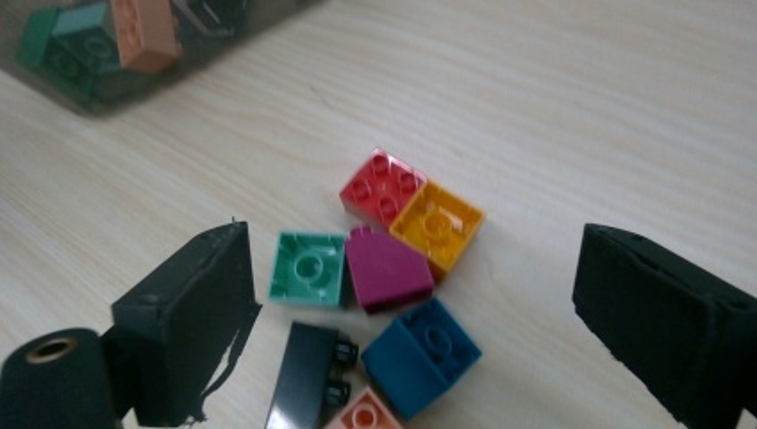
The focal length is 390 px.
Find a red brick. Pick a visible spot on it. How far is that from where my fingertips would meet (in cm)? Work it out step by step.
Where the fingertips would meet: pixel (408, 236), depth ≈ 11.2 cm
Red brick: pixel (382, 185), depth ≈ 18.7 cm
Forward = object depth - fingertip depth = 18.7 - 11.2 = 7.5 cm
Right of the fingertips ≈ -0.6 cm
Down from the fingertips ≈ -2.0 cm
Straight-line distance = sqrt(forward^2 + right^2 + down^2) = sqrt(7.5^2 + (-0.6)^2 + (-2.0)^2) = 7.8 cm
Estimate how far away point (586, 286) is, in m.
0.09
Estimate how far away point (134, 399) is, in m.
0.06
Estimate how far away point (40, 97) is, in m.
0.26
